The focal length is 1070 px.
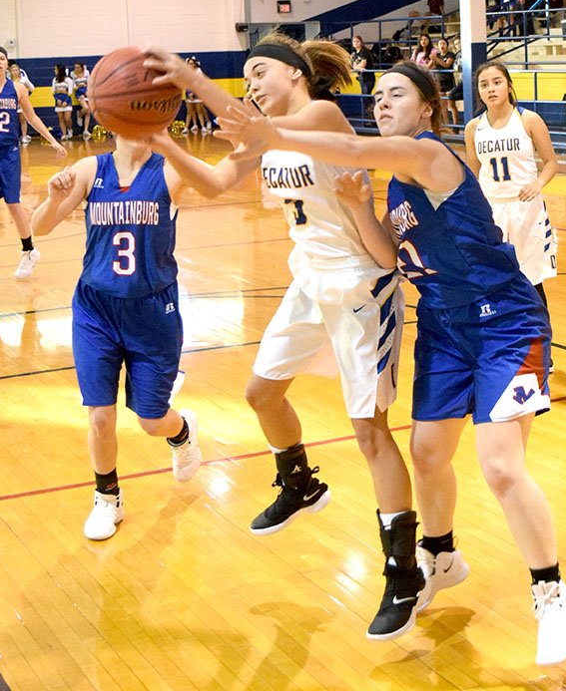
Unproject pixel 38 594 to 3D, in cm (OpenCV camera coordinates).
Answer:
(-86, 88, 378)

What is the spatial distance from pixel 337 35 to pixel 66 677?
2392 cm

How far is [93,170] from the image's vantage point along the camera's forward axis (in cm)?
412

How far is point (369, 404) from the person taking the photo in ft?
10.9

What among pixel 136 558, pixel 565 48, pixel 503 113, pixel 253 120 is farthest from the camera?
pixel 565 48

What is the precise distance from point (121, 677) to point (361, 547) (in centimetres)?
117

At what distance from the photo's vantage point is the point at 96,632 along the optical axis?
3493 millimetres

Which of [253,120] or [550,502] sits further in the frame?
[550,502]

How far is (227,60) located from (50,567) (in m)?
22.9

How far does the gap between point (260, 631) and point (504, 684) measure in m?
0.81

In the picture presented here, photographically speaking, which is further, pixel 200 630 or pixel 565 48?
pixel 565 48

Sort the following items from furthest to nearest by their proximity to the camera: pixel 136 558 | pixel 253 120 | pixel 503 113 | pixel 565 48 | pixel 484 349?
pixel 565 48 > pixel 503 113 > pixel 136 558 > pixel 484 349 > pixel 253 120

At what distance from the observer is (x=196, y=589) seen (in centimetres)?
379

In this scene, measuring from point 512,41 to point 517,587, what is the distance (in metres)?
17.5

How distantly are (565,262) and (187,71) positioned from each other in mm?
6752

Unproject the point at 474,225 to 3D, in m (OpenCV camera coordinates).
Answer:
(0.56, -0.35, 3.13)

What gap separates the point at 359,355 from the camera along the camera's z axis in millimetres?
3396

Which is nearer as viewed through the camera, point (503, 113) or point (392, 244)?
point (392, 244)

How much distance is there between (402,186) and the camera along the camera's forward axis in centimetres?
315

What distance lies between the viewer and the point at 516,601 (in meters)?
3.58

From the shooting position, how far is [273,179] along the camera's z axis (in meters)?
3.51

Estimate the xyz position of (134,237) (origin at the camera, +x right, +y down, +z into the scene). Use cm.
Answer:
(-57, -41, 410)

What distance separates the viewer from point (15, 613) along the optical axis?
3.65 meters
